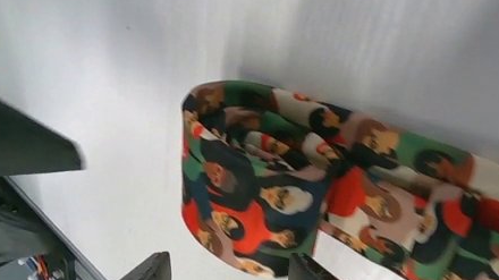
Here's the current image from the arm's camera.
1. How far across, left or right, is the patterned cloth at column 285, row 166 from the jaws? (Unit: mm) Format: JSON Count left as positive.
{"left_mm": -25}
